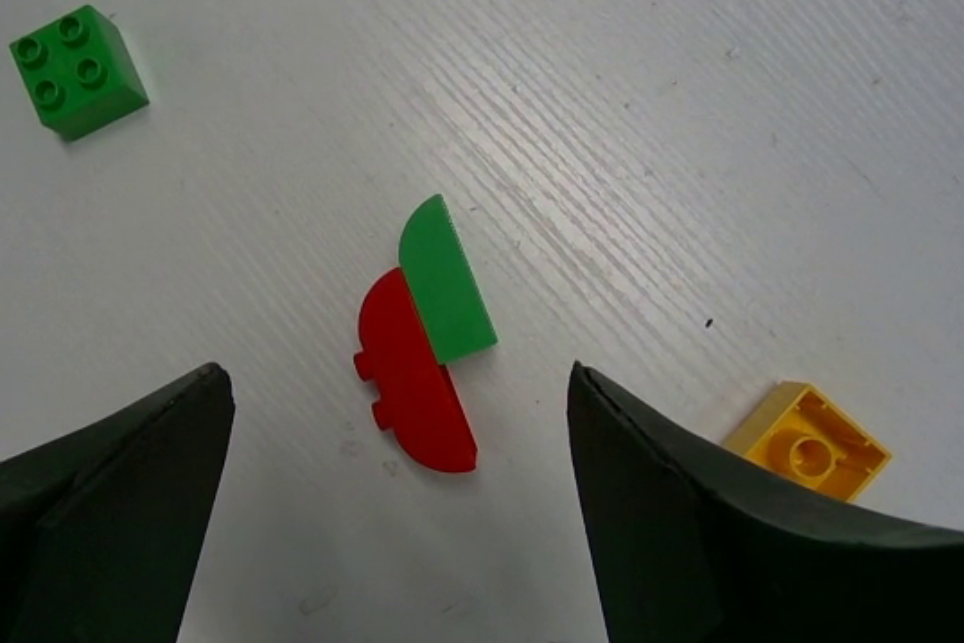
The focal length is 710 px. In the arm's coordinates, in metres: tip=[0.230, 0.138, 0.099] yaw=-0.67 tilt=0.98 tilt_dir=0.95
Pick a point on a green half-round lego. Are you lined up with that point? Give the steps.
Green half-round lego: pixel (433, 261)
Spot straight below the gripper: (419, 377)
Offset right in the picture ≈ 0.003 m
Offset up in the picture ≈ 0.034 m
Picture right, in the arm's axes = (cos(yaw), sin(yaw)) = (cos(-0.67), sin(-0.67)) = (0.784, -0.621)
Picture up, in the arm's axes = (-sin(yaw), cos(yaw)) = (0.621, 0.784)
Move = offset right · picture right + offset up · picture up = 0.003 · (0.784, -0.621) + 0.034 · (0.621, 0.784) = (0.023, 0.025) m
New position = tip + move = (0.230, 0.138) + (0.023, 0.025) = (0.253, 0.163) m
Distance to move = √(0.023² + 0.025²) = 0.034 m
Lined up (within 0.02 m)? 0.034 ≥ 0.02, so no
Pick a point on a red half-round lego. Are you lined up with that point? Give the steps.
Red half-round lego: pixel (417, 408)
Spot straight below the gripper: (419, 377)
Offset right in the picture ≈ -0.002 m
Offset up in the picture ≈ -0.009 m
Picture right, in the arm's axes = (cos(yaw), sin(yaw)) = (cos(-0.67), sin(-0.67)) = (0.784, -0.621)
Picture up, in the arm's axes = (-sin(yaw), cos(yaw)) = (0.621, 0.784)
Move = offset right · picture right + offset up · picture up = -0.002 · (0.784, -0.621) + (-0.009) · (0.621, 0.784) = (-0.007, -0.006) m
New position = tip + move = (0.230, 0.138) + (-0.007, -0.006) = (0.223, 0.132) m
Distance to move = √((-0.007)² + (-0.006)²) = 0.009 m
Lined up (within 0.02 m)? 0.009 < 0.02, so yes
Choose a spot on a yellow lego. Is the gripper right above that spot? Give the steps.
Yellow lego: pixel (799, 437)
Spot straight below the gripper: (419, 377)
Offset right in the picture ≈ 0.111 m
Offset up in the picture ≈ -0.016 m
Picture right, in the arm's axes = (cos(yaw), sin(yaw)) = (cos(-0.67), sin(-0.67)) = (0.784, -0.621)
Picture up, in the arm's axes = (-sin(yaw), cos(yaw)) = (0.621, 0.784)
Move = offset right · picture right + offset up · picture up = 0.111 · (0.784, -0.621) + (-0.016) · (0.621, 0.784) = (0.077, -0.081) m
New position = tip + move = (0.230, 0.138) + (0.077, -0.081) = (0.307, 0.057) m
Distance to move = √(0.077² + (-0.081)²) = 0.112 m
Lined up (within 0.02 m)? 0.112 ≥ 0.02, so no
